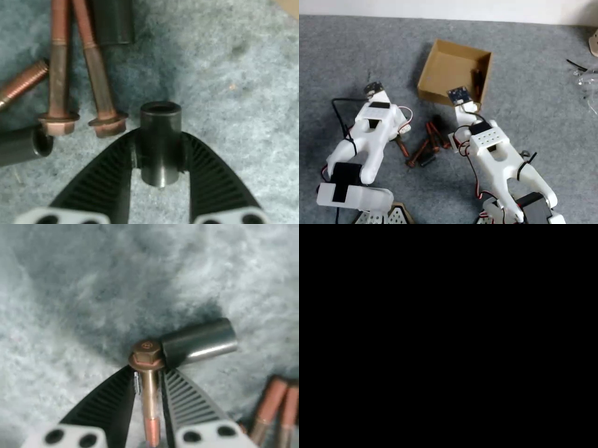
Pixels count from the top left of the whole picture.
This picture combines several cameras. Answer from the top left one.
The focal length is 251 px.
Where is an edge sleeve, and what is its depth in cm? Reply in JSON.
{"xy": [14, 147], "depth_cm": 13.0}
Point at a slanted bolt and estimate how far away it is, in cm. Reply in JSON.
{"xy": [19, 86], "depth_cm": 13.1}
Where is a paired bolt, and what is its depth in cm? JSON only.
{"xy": [58, 79], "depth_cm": 12.6}
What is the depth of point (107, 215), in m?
0.079
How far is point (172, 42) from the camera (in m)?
0.132
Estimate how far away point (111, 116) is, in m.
0.128
